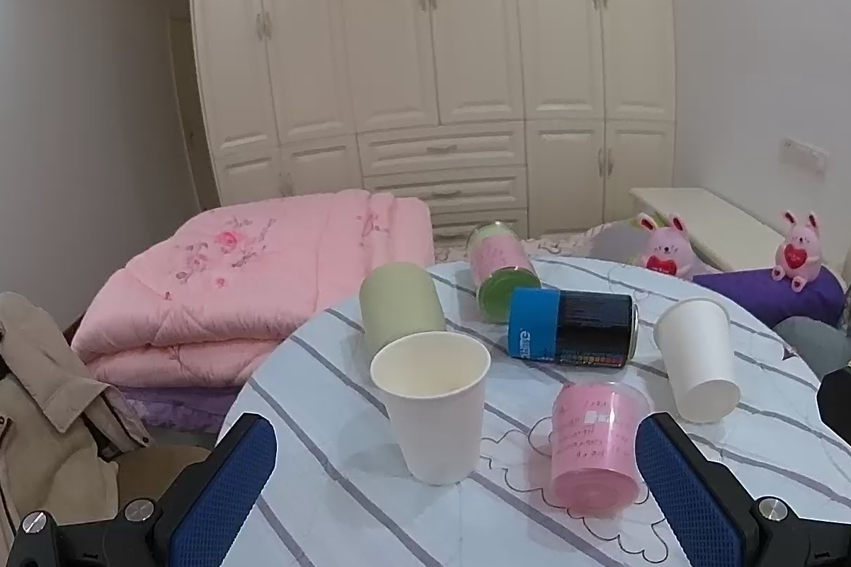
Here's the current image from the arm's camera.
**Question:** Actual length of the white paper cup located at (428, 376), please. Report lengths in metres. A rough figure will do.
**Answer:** I make the white paper cup located at (428, 376) about 0.10 metres.

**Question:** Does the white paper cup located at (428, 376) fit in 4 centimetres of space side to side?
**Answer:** no

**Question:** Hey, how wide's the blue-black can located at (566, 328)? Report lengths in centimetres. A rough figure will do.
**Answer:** 6 centimetres or so.

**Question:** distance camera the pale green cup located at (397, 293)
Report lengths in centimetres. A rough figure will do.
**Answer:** Close to 39 centimetres.

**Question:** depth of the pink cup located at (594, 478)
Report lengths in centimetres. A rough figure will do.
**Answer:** It's roughly 22 centimetres from the lens.

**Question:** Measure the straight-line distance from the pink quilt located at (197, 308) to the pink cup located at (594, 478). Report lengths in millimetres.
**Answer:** approx 884 millimetres

